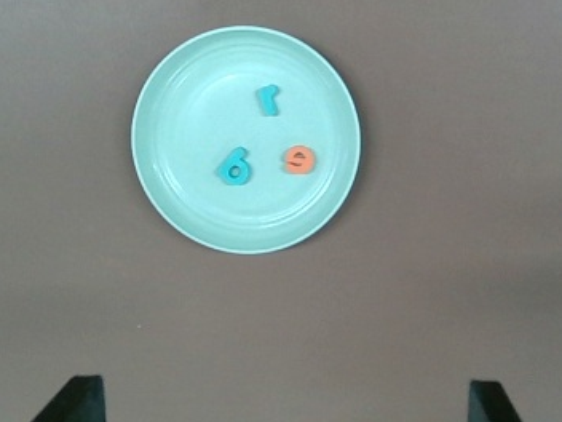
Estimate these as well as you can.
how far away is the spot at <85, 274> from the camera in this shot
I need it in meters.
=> 0.608 meters.
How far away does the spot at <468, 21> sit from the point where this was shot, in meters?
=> Looks like 0.517 meters.
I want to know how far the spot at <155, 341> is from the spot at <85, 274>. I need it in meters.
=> Just about 0.093 meters.
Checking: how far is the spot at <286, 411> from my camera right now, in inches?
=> Around 24.5 inches.
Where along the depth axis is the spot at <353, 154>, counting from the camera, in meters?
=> About 0.532 meters from the camera.
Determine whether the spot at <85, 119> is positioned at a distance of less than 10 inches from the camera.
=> no
